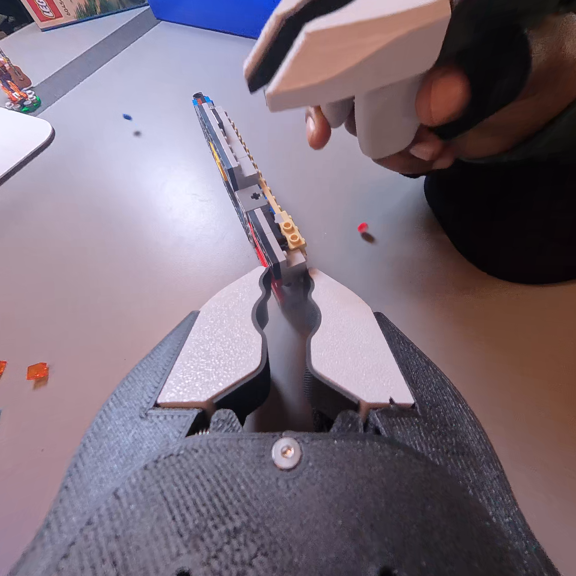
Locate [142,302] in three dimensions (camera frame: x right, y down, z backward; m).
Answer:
(-0.101, 0.010, -0.167)

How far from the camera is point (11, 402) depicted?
0.142 meters

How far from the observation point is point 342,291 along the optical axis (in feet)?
0.351

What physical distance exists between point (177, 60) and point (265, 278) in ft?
1.190

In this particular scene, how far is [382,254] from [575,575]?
177 mm

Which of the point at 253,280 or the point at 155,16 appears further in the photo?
the point at 155,16

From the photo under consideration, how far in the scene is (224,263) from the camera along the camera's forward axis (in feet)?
0.587

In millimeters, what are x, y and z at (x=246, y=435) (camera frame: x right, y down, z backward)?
(-9, 32, -53)

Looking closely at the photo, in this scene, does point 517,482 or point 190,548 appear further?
point 517,482

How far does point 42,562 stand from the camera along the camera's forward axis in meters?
0.040

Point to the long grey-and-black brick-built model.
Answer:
(246,184)

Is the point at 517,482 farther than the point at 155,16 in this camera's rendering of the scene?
No

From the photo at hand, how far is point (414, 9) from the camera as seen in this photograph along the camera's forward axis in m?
0.067

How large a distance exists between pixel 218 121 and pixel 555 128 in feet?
0.585

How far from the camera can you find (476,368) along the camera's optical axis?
0.144m

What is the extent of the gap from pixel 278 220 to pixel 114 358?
13.3cm

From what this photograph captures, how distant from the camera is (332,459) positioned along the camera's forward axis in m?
0.049

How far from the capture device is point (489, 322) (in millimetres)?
155
